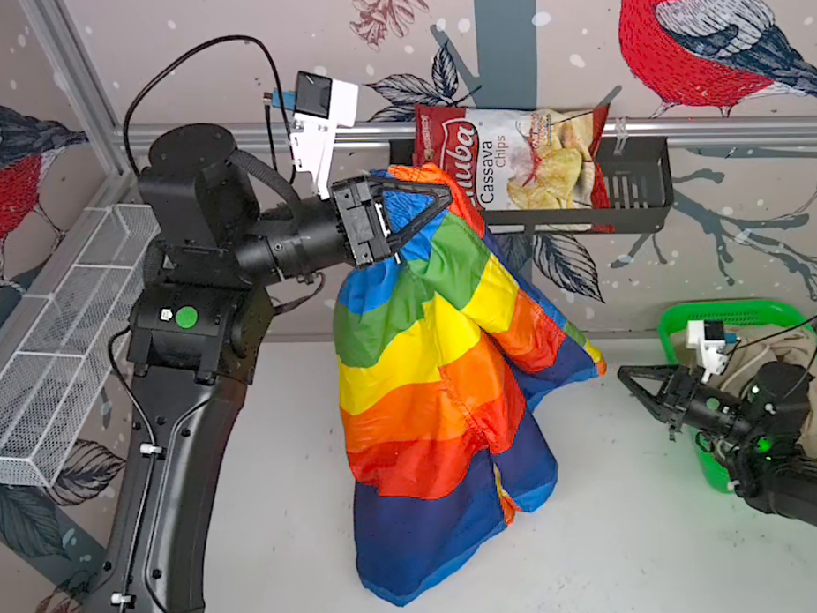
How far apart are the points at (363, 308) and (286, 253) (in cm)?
14.1
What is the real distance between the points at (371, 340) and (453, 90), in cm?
50.1
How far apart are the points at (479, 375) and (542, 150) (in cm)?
40.3
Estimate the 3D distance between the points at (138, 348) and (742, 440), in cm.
63.5
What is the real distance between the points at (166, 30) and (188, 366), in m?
0.679
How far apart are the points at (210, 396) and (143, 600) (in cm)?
13.8
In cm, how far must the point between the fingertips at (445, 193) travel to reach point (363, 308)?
14.6
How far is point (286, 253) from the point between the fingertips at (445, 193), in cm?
14.7
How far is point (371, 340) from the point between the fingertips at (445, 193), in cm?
17.7
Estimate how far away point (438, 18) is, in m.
0.882
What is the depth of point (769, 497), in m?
0.707
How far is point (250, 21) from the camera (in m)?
0.864
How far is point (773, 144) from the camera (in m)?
1.010
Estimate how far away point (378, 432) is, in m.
0.783
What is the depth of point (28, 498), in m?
0.798
